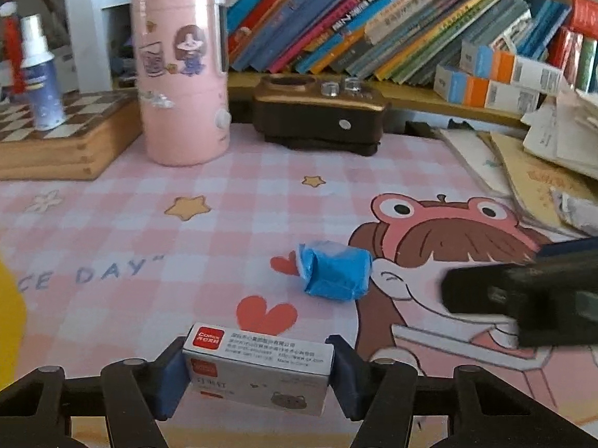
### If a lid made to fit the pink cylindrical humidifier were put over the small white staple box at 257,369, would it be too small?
no

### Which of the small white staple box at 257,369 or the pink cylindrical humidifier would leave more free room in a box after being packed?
the small white staple box

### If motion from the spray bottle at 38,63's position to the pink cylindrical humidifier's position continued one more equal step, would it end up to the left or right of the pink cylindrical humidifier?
right

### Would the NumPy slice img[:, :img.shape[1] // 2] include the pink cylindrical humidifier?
yes

